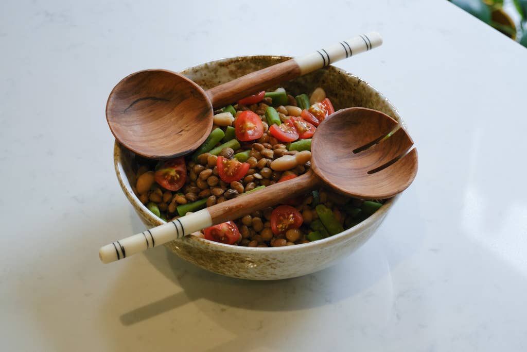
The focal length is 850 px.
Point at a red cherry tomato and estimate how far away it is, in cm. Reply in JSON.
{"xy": [223, 233], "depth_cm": 57.3}
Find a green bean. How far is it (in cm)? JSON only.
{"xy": [209, 143], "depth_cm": 62.8}
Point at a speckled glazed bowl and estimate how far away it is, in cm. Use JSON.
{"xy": [269, 256], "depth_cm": 53.7}
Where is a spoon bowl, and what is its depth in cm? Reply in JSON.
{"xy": [158, 114], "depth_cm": 63.5}
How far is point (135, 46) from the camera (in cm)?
82.3
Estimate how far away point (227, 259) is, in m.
0.55
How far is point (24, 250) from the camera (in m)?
0.63
